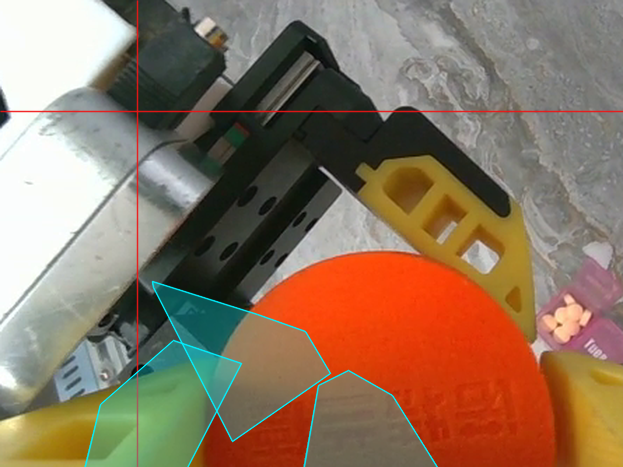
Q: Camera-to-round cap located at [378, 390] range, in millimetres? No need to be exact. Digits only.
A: 74
